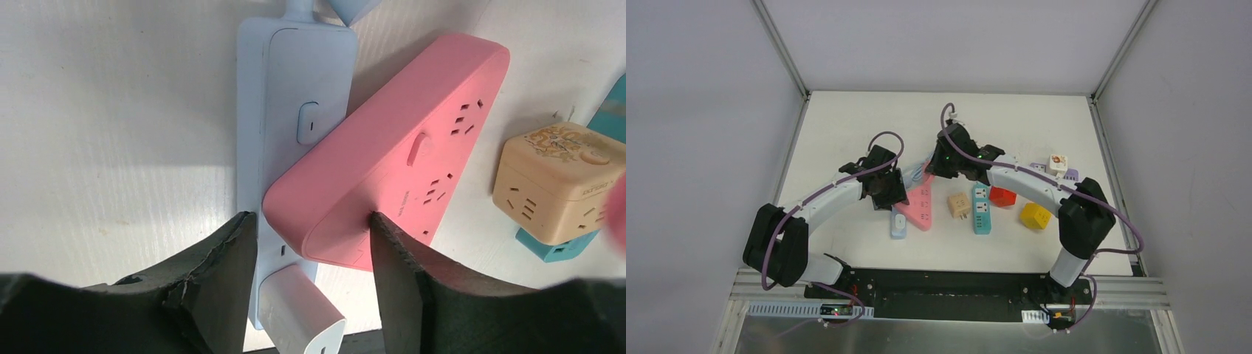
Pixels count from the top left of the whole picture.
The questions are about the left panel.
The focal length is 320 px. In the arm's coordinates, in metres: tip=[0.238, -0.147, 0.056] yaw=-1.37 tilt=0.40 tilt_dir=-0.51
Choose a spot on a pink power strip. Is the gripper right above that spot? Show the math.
Pink power strip: pixel (391, 169)
Going straight down, the gripper lands at: (314, 220)
Offset right in the picture ≈ 0.030 m
Offset up in the picture ≈ 0.029 m
Picture right, in the arm's axes = (cos(yaw), sin(yaw)) = (cos(-1.37), sin(-1.37)) = (0.199, -0.980)
Picture up, in the arm's axes = (-sin(yaw), cos(yaw)) = (0.980, 0.199)
Move = offset right × picture right + offset up × picture up = 0.030 × (0.199, -0.980) + 0.029 × (0.980, 0.199) = (0.034, -0.024) m
Goal = tip + move = (0.238, -0.147) + (0.034, -0.024) = (0.272, -0.171) m
Distance to move = √(0.034² + (-0.024)²) = 0.042 m
Lined up (within 0.02 m)? 0.042 ≥ 0.02, so no
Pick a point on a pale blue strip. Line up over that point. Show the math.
Pale blue strip: pixel (295, 96)
Going straight down, the gripper lands at: (314, 220)
Offset right in the picture ≈ -0.005 m
Offset up in the picture ≈ 0.057 m
Picture right, in the arm's axes = (cos(yaw), sin(yaw)) = (cos(-1.37), sin(-1.37)) = (0.199, -0.980)
Picture up, in the arm's axes = (-sin(yaw), cos(yaw)) = (0.980, 0.199)
Move = offset right × picture right + offset up × picture up = -0.005 × (0.199, -0.980) + 0.057 × (0.980, 0.199) = (0.055, 0.016) m
Goal = tip + move = (0.238, -0.147) + (0.055, 0.016) = (0.293, -0.131) m
Distance to move = √(0.055² + 0.016²) = 0.057 m
Lined up before moving (within 0.02 m)? 0.057 ≥ 0.02, so no
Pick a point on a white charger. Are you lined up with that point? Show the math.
White charger: pixel (303, 314)
Going straight down, the gripper lands at: (314, 220)
Offset right in the picture ≈ -0.011 m
Offset up in the picture ≈ -0.043 m
Picture right, in the arm's axes = (cos(yaw), sin(yaw)) = (cos(-1.37), sin(-1.37)) = (0.199, -0.980)
Picture up, in the arm's axes = (-sin(yaw), cos(yaw)) = (0.980, 0.199)
Move = offset right × picture right + offset up × picture up = -0.011 × (0.199, -0.980) + (-0.043) × (0.980, 0.199) = (-0.044, 0.002) m
Goal = tip + move = (0.238, -0.147) + (-0.044, 0.002) = (0.194, -0.145) m
Distance to move = √((-0.044)² + 0.002²) = 0.044 m
Lined up (within 0.02 m)? 0.044 ≥ 0.02, so no
